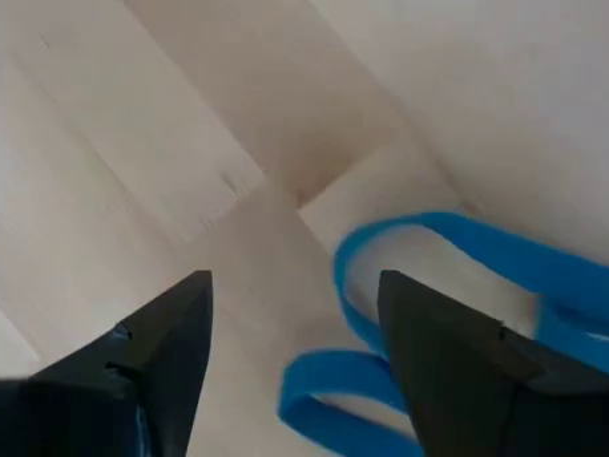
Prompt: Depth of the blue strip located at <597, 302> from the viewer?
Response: Around 13.1 centimetres

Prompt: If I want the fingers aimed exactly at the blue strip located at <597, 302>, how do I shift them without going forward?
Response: Right 9.3 centimetres / down 1.5 centimetres

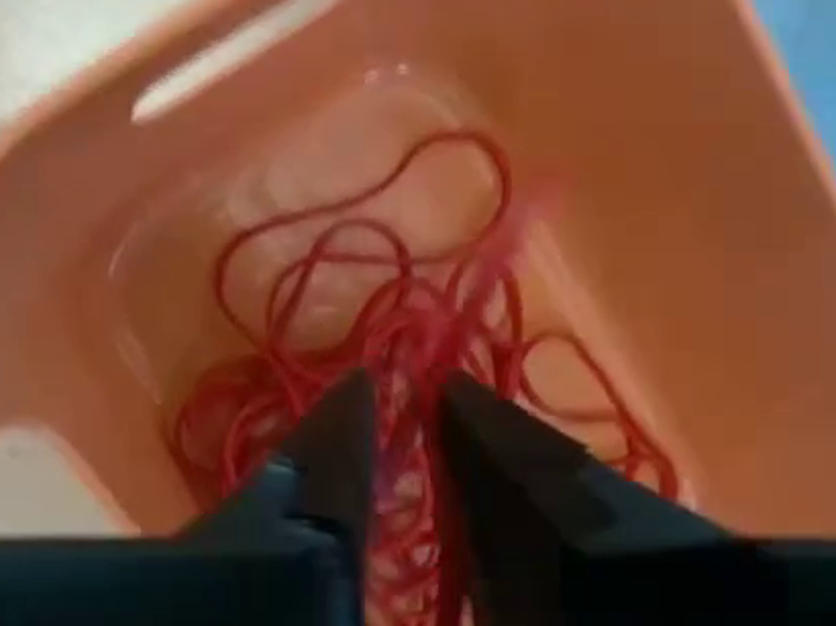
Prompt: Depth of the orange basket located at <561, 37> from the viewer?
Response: Around 14.5 centimetres

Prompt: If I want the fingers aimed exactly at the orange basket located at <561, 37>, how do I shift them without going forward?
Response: Right 4.0 centimetres / up 5.7 centimetres

